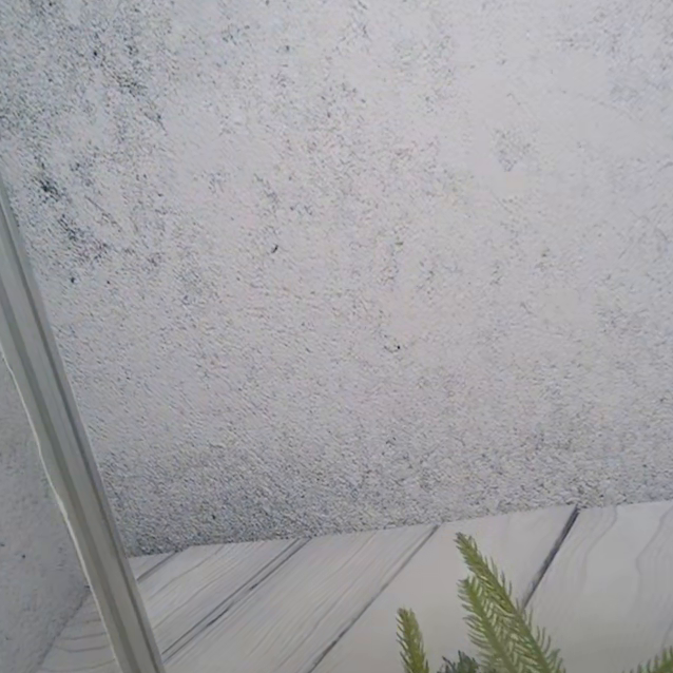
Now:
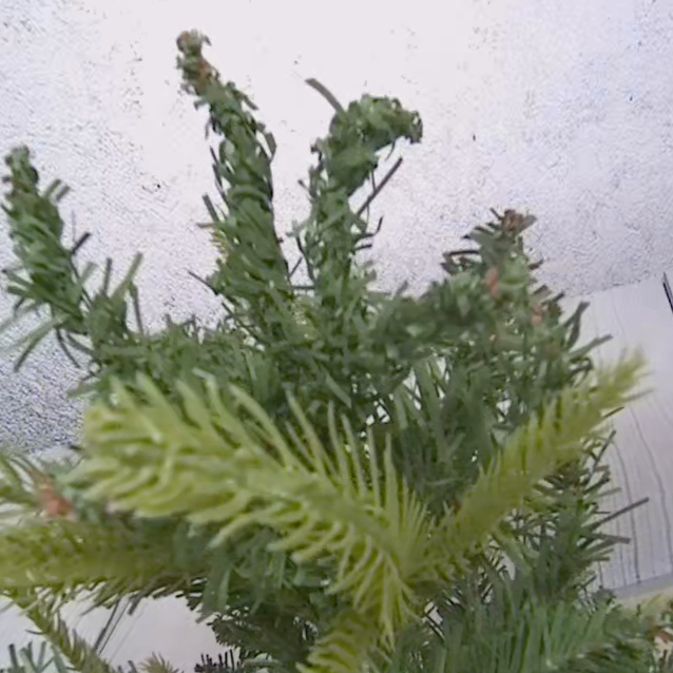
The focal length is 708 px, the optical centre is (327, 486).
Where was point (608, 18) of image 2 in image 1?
out of view
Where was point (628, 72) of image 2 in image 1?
out of view
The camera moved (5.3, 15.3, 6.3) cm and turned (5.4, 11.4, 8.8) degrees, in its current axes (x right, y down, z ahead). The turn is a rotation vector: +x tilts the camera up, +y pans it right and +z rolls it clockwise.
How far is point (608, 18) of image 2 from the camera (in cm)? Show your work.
In image 1: out of view, so can't triangulate
Depth ≈ 50.8 cm
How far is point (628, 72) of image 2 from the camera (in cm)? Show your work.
In image 1: out of view, so can't triangulate
Depth ≈ 52.2 cm
